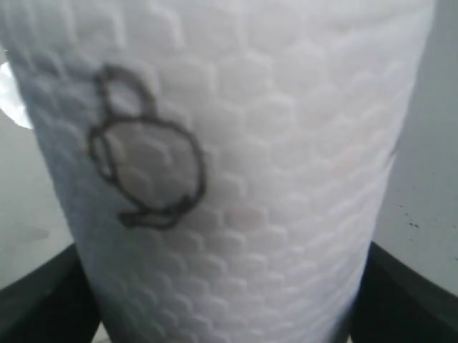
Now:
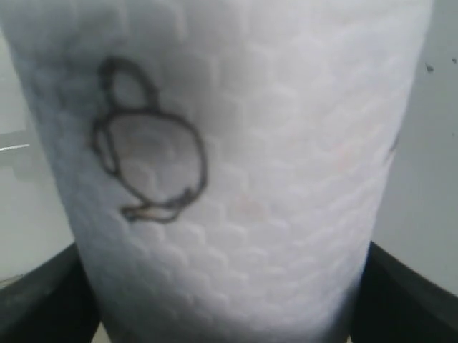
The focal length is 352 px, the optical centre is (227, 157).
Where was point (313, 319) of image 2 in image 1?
moved
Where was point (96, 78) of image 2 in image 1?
moved
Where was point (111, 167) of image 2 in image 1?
moved
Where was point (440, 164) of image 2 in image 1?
[389, 232]
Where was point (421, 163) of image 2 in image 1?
[380, 233]
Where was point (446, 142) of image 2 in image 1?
[388, 217]
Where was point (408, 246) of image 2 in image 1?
hidden
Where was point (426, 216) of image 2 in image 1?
hidden
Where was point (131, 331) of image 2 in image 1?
on the gripper
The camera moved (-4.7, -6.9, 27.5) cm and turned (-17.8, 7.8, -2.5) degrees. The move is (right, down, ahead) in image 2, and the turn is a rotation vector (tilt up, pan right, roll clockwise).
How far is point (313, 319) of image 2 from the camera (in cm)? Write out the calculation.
Match in image 1: it moved, so can't triangulate
Depth ≈ 6.8 cm
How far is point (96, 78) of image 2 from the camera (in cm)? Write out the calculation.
Match in image 1: it moved, so can't triangulate
Depth ≈ 4.9 cm
